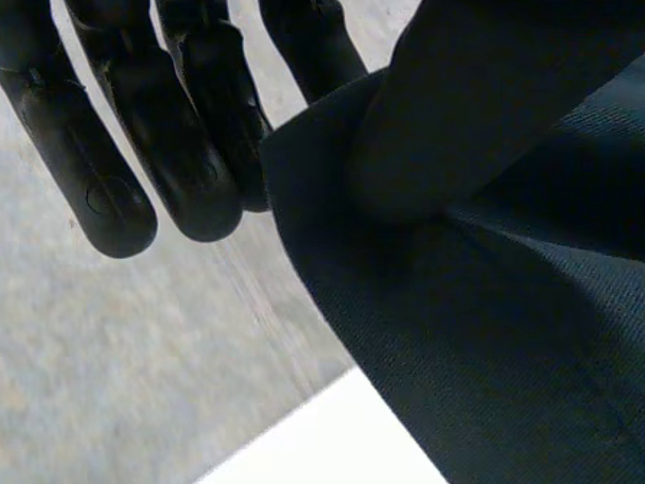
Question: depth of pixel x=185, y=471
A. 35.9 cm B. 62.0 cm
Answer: B

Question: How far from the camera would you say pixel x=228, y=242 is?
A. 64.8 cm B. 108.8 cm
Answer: A

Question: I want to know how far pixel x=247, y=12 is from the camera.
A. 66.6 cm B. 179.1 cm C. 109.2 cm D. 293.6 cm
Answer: A

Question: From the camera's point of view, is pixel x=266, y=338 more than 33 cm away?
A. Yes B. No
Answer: A

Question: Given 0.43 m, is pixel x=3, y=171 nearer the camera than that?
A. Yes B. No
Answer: B

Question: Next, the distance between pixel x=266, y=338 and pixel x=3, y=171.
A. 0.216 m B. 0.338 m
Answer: B

